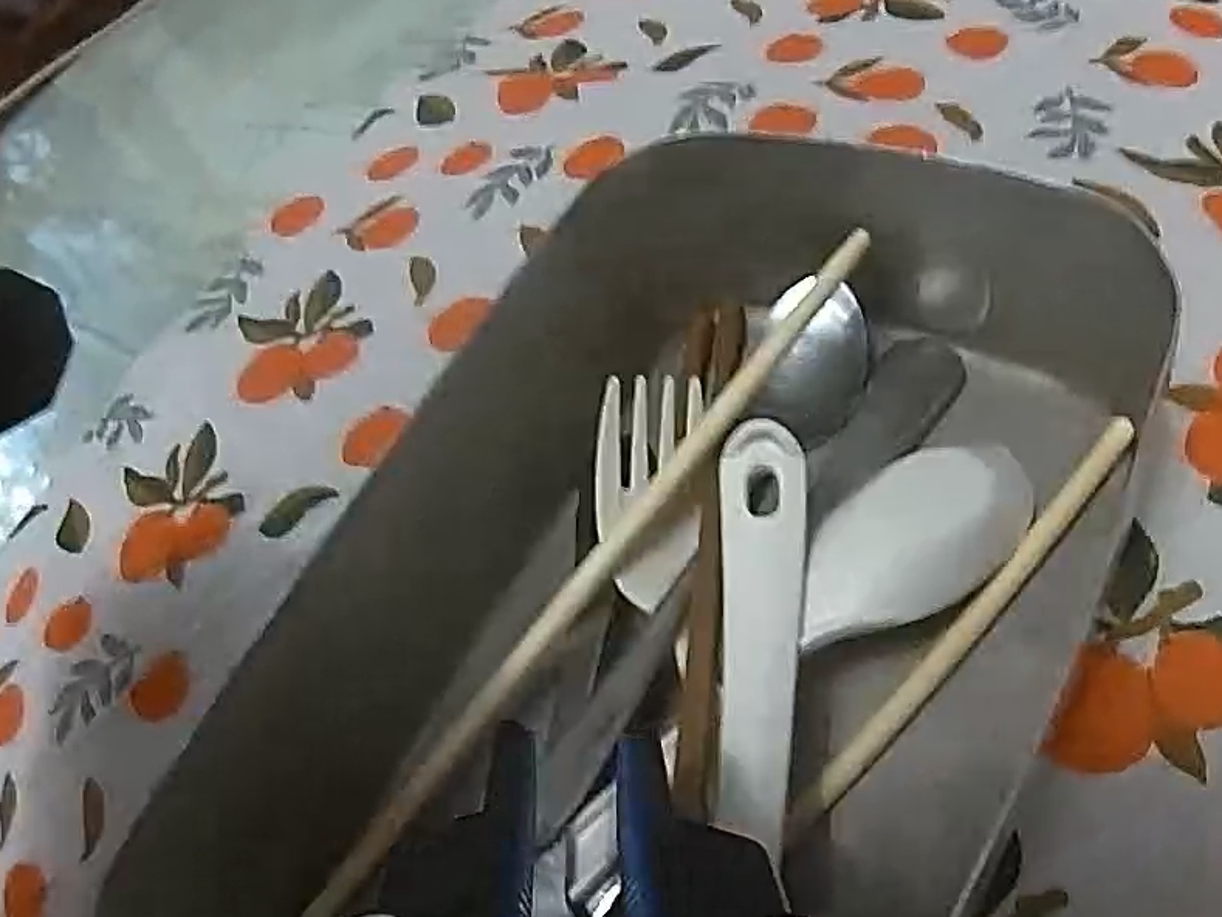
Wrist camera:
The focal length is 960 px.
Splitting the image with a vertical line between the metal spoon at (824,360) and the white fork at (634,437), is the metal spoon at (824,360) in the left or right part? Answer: Right
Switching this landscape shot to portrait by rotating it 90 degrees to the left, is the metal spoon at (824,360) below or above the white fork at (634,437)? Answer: Above
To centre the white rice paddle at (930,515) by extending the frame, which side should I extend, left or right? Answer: Right
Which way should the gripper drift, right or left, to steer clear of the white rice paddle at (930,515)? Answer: Left
